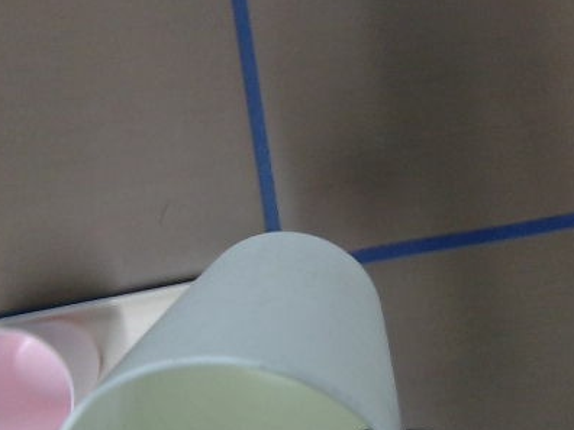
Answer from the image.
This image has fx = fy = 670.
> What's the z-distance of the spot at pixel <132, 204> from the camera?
In this image, the depth of the spot at pixel <132, 204> is roughly 45.9 cm.
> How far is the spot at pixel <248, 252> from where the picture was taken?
The estimated depth of the spot at pixel <248, 252> from the camera is 18.8 cm.
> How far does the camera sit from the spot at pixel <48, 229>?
The spot at pixel <48, 229> appears at a camera distance of 46.0 cm.
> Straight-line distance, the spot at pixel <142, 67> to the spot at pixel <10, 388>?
The actual distance between the spot at pixel <142, 67> and the spot at pixel <10, 388> is close to 22.1 cm.
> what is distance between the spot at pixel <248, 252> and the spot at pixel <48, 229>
The real-world distance between the spot at pixel <248, 252> and the spot at pixel <48, 229> is approximately 30.8 cm.
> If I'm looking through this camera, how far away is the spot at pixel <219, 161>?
The spot at pixel <219, 161> is at a depth of 45.7 cm.
